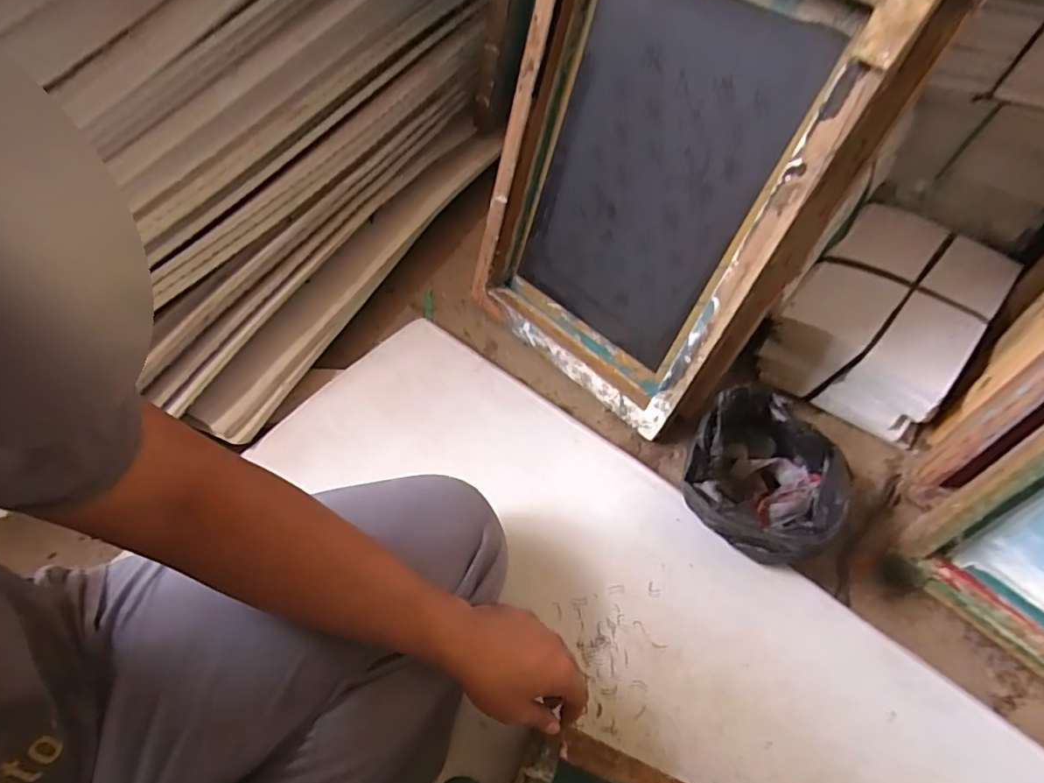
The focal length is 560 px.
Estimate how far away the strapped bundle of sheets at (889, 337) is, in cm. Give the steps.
Opposite edges: (938, 225), (827, 413)
Actual span ≈ 29.0 cm
Span in pixels = sqrt((938 - 827)^2 + (413 - 225)^2) = 218 px
Distance from the camera = focal length * actual span / span in pixels = 560 * 29.0 / 218 = 74.5 cm
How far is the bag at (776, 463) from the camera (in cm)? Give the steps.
Opposite edges: (699, 423), (840, 531)
Actual span ≈ 19.2 cm
Span in pixels = sqrt((840 - 699)^2 + (531 - 423)^2) = 178 px
Distance from the camera = focal length * actual span / span in pixels = 560 * 19.2 / 178 = 60.4 cm
